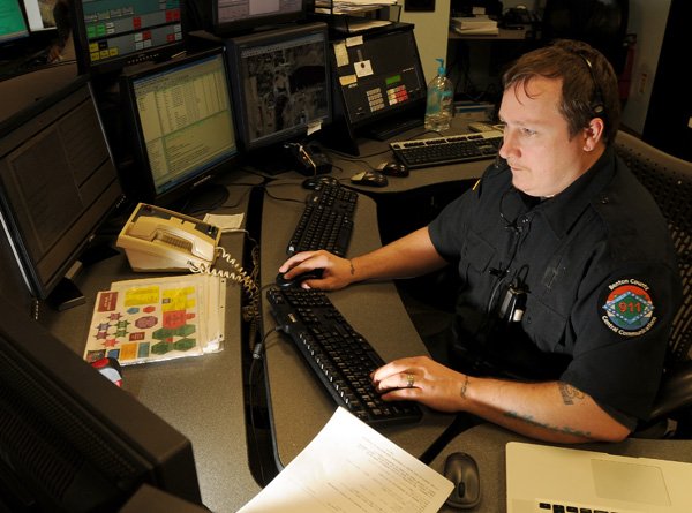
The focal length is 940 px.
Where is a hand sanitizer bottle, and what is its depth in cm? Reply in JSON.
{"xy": [439, 100], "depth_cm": 305.9}
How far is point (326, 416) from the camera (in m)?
1.729
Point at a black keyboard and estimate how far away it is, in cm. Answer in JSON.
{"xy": [337, 355], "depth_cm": 182.2}
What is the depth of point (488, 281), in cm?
203.8
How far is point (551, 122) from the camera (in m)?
1.823
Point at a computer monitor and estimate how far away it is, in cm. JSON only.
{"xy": [178, 126], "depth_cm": 228.7}
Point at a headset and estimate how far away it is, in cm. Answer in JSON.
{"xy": [598, 92], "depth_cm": 181.4}
